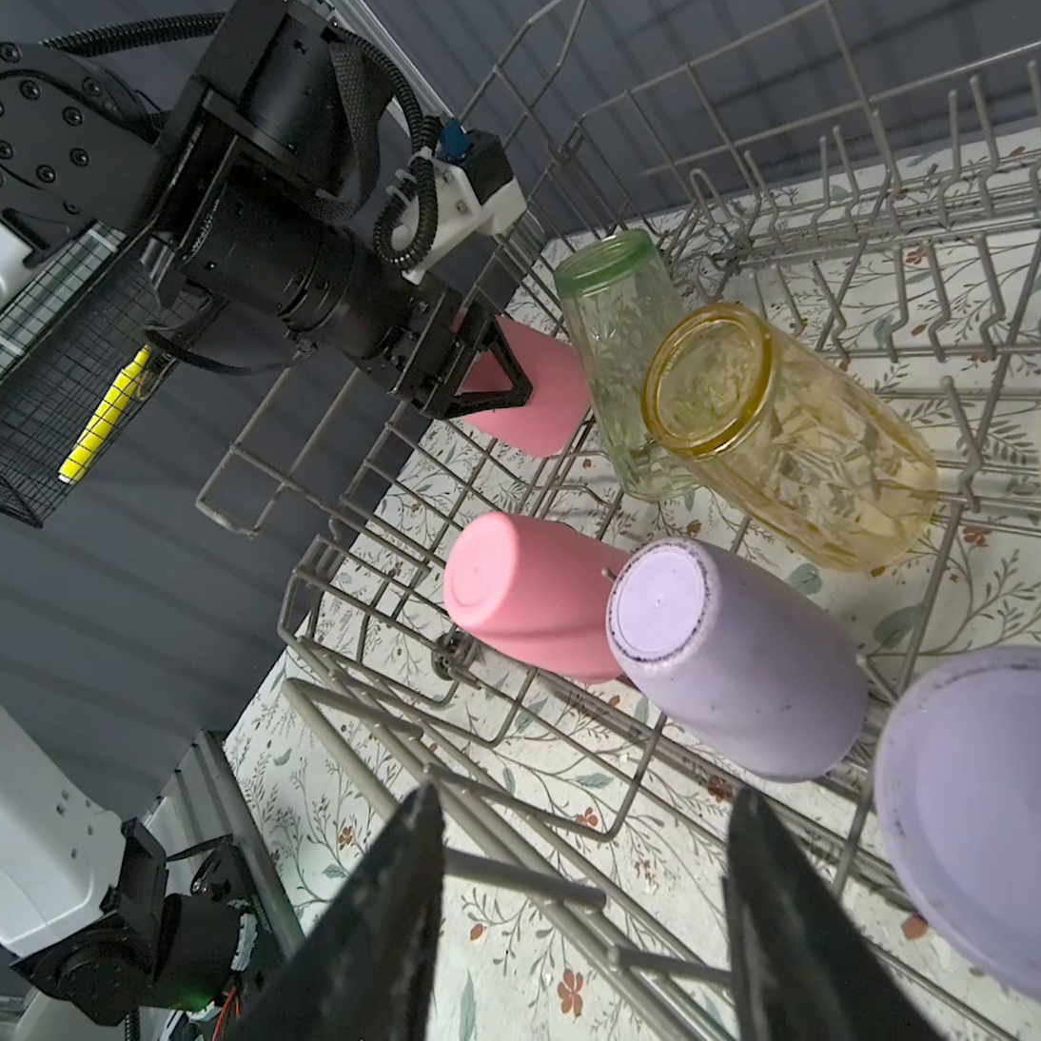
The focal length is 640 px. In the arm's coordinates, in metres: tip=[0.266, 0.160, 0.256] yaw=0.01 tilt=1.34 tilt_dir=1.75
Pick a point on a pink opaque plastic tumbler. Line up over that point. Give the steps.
Pink opaque plastic tumbler: pixel (531, 575)
Spot straight below the gripper: (972, 1031)
Offset right in the image ≈ -0.112 m
Offset up in the image ≈ 0.163 m
Image right, in the arm's axes = (cos(yaw), sin(yaw)) = (cos(0.01), sin(0.01)) = (1.000, 0.010)
Image up, in the arm's axes = (-sin(yaw), cos(yaw)) = (-0.010, 1.000)
Move = offset right × image right + offset up × image up = -0.112 × (1.000, 0.010) + 0.163 × (-0.010, 1.000) = (-0.114, 0.162) m
New position = tip + move = (0.266, 0.160) + (-0.114, 0.162) = (0.152, 0.322) m
Distance to move = √((-0.114)² + 0.162²) = 0.198 m
Lined up before moving (within 0.02 m)? 0.198 ≥ 0.02, so no
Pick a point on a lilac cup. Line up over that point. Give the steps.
Lilac cup: pixel (727, 646)
Spot straight below the gripper: (972, 1031)
Offset right in the image ≈ -0.014 m
Offset up in the image ≈ 0.086 m
Image right, in the arm's axes = (cos(yaw), sin(yaw)) = (cos(0.01), sin(0.01)) = (1.000, 0.010)
Image up, in the arm's axes = (-sin(yaw), cos(yaw)) = (-0.010, 1.000)
Move = offset right × image right + offset up × image up = -0.014 × (1.000, 0.010) + 0.086 × (-0.010, 1.000) = (-0.015, 0.086) m
New position = tip + move = (0.266, 0.160) + (-0.015, 0.086) = (0.251, 0.246) m
Distance to move = √((-0.015)² + 0.086²) = 0.087 m
Lined up before moving (within 0.02 m)? 0.087 ≥ 0.02, so no
